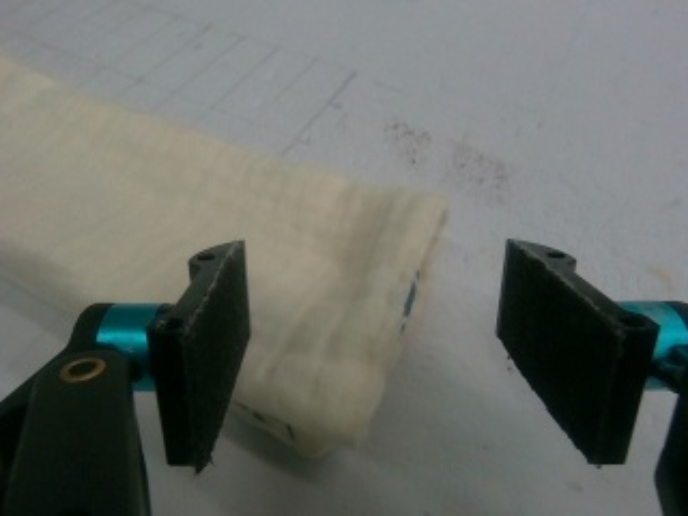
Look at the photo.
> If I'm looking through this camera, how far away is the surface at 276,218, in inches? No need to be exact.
~6 in
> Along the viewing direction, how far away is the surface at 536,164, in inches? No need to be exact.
~7 in
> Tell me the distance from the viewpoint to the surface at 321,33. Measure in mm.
~216 mm
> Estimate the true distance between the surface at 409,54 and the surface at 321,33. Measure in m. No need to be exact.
~0.04 m
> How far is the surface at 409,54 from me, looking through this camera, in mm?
~206 mm
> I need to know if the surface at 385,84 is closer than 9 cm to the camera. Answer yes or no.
No
